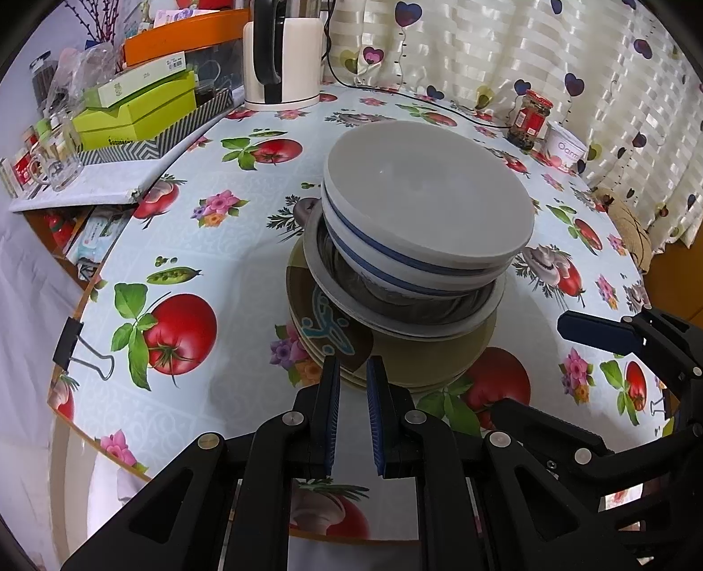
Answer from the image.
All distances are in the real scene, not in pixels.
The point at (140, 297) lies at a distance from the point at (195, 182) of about 15.7 cm.
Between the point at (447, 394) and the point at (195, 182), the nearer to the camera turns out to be the point at (447, 394).
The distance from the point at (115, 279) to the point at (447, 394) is 30.4 cm.
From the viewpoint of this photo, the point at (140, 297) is 18.6 cm away.
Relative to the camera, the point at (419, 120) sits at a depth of 42.9 cm.
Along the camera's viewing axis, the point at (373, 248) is 10.7 cm out.
